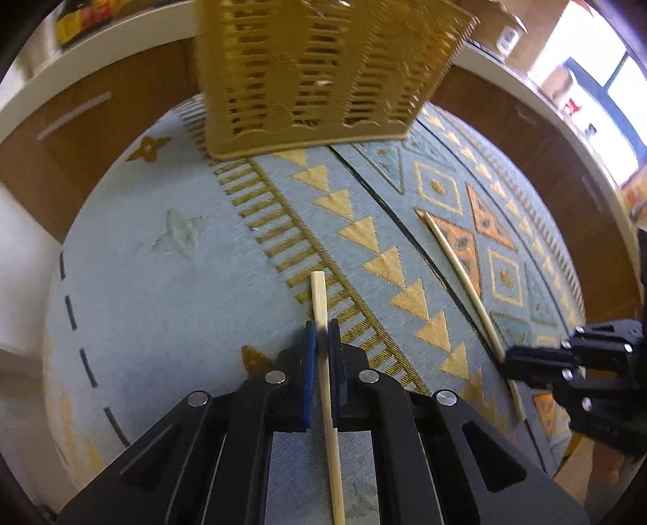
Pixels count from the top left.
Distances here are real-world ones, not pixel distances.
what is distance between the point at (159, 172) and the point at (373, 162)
The point at (159, 172) and the point at (373, 162) are 0.169m apart.
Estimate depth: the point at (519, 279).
The image puts the point at (519, 279) at a depth of 0.180m.
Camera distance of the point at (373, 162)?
From where the picture was taken, the point at (373, 162) is about 0.187m away.
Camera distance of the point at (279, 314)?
The point at (279, 314) lies at roughly 0.131m from the camera.
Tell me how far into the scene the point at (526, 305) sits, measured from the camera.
Looking through the camera, the point at (526, 305) is about 0.171m away.
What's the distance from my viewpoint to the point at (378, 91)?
The point at (378, 91) is at a depth of 0.144m.
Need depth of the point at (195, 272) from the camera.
From the viewpoint of this photo, the point at (195, 272) is 0.130m away.
